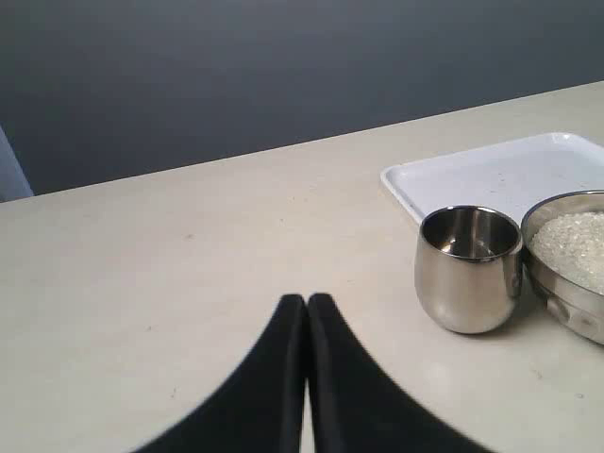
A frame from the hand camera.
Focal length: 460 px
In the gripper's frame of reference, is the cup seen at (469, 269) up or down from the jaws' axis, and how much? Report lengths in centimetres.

down: 8.3

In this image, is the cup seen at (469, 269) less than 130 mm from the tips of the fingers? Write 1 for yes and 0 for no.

0

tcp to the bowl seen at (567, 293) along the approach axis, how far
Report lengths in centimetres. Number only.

17.9

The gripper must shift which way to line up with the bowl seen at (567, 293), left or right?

right

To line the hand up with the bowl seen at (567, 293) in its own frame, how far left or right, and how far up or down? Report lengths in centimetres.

right: 18.1, down: 9.7

